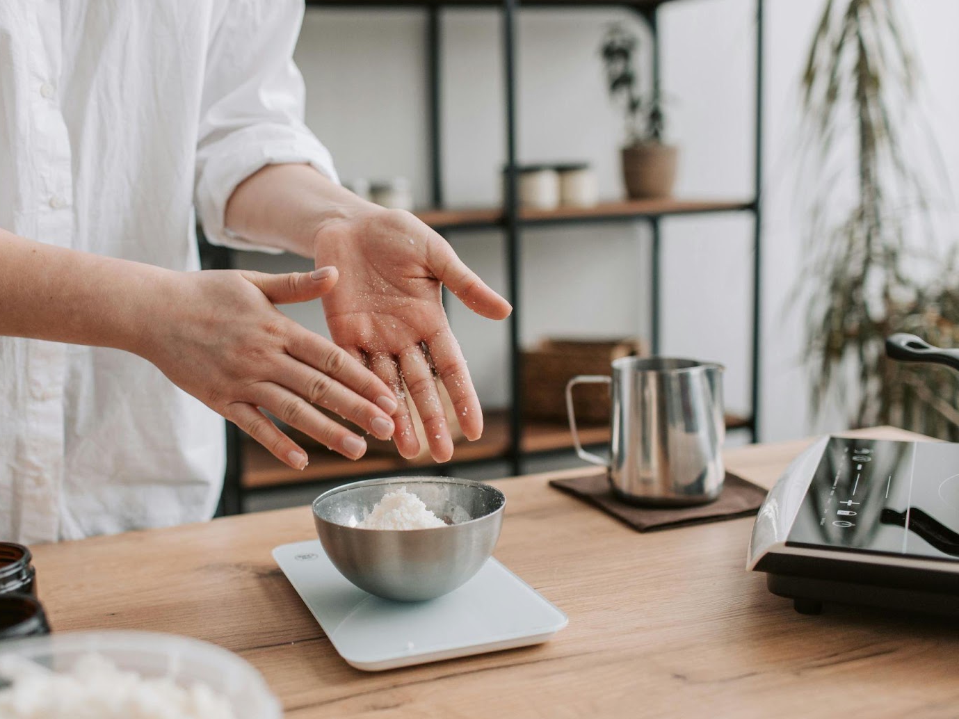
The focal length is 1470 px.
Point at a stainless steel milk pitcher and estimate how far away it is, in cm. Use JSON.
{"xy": [661, 430], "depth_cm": 114.7}
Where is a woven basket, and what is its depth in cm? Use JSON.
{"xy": [565, 368], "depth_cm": 229.6}
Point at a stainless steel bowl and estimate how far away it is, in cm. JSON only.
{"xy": [409, 548], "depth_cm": 92.3}
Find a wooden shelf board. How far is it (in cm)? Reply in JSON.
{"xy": [393, 463], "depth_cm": 215.6}
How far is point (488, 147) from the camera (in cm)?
243.1
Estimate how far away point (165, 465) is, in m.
1.290
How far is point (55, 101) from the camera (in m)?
1.191
